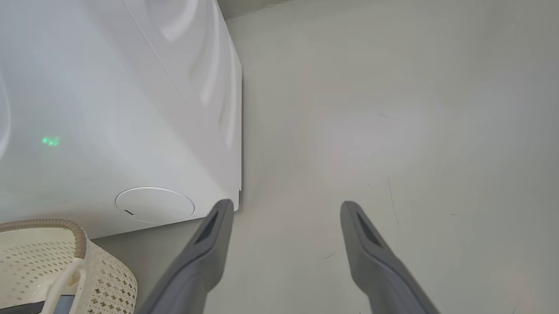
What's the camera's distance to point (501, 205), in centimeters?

About 34.0 cm.

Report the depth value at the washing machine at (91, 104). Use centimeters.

About 23.5 cm.

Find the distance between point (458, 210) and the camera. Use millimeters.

About 350 mm.

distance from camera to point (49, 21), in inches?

About 7.1 in.

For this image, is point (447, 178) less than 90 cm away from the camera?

Yep.

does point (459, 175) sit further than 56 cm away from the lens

Nope.

